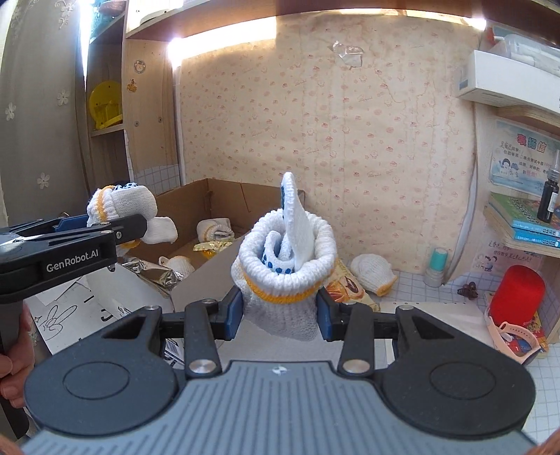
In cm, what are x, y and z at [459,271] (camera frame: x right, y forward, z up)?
(29.0, 35.0, -7.1)

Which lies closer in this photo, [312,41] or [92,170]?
[312,41]

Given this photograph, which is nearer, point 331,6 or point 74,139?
point 331,6

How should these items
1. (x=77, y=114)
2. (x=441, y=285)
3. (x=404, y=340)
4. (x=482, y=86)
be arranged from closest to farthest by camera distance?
(x=404, y=340), (x=482, y=86), (x=441, y=285), (x=77, y=114)

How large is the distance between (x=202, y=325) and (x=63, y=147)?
1.986 feet

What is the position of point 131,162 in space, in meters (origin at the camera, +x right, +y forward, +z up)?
(-0.292, 0.441, 0.127)

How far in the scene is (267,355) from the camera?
27.8 centimetres

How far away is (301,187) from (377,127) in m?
0.167

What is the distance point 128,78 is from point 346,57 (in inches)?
15.50

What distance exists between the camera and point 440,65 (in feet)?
0.869

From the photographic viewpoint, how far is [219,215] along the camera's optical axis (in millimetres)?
552

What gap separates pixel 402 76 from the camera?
11.81 inches

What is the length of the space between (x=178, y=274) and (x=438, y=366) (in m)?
0.317

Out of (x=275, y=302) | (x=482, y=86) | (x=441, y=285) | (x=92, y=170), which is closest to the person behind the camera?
(x=275, y=302)

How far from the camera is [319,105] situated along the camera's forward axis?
37.4 cm

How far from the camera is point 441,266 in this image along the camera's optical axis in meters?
0.363

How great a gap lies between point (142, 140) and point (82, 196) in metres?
0.253

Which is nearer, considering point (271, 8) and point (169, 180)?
point (271, 8)

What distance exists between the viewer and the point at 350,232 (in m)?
0.443

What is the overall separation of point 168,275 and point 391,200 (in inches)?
13.40

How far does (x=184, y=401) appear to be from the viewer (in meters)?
0.042

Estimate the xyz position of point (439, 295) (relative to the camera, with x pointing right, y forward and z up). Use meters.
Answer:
(0.252, 0.353, -0.109)

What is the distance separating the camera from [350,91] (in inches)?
13.54
